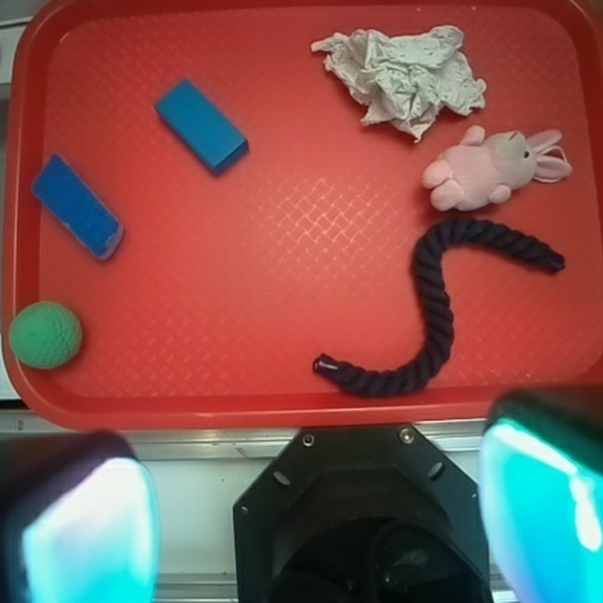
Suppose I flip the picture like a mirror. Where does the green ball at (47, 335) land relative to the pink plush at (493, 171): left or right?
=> Right
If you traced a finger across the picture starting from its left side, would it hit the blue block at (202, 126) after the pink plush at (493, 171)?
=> No
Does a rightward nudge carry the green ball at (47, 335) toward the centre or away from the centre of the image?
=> Toward the centre
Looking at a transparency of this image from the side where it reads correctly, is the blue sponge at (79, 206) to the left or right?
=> Left
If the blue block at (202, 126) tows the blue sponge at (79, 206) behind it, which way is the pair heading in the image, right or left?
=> Right
